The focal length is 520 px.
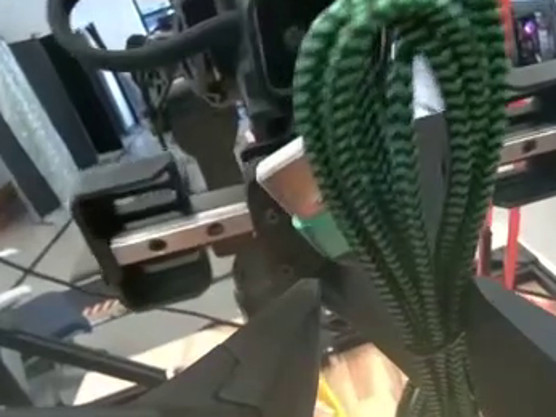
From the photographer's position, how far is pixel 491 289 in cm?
9.4

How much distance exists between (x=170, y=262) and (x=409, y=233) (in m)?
0.125

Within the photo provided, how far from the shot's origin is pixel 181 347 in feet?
2.919

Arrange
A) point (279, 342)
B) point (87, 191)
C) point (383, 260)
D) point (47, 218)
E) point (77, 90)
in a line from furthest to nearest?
point (77, 90)
point (47, 218)
point (87, 191)
point (383, 260)
point (279, 342)

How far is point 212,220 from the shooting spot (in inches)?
7.29

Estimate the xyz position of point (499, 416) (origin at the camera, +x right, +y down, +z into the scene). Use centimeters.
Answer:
(3.8, 3.6, 8.4)

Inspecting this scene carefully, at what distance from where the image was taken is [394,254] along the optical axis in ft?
0.311

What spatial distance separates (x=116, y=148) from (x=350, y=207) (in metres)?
6.362

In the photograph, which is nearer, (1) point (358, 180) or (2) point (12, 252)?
(1) point (358, 180)

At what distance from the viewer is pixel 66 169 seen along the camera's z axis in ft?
17.552

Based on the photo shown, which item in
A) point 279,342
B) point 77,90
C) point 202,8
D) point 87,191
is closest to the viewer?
point 279,342

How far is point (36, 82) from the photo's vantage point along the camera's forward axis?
550.6 centimetres

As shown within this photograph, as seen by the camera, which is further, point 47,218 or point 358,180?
point 47,218

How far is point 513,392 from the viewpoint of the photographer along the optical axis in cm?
7.8

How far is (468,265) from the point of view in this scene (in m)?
0.096

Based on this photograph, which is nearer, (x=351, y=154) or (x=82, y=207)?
(x=351, y=154)

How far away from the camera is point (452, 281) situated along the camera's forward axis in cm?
9.8

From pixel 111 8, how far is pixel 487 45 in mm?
6312

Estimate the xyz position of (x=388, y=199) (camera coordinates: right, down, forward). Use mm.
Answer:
(20, -2, 90)

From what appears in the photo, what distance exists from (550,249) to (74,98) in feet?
17.176

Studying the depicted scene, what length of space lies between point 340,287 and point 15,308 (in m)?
2.311

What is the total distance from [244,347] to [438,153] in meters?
0.046

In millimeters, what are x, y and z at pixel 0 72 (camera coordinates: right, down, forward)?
(-2335, -1156, 4770)
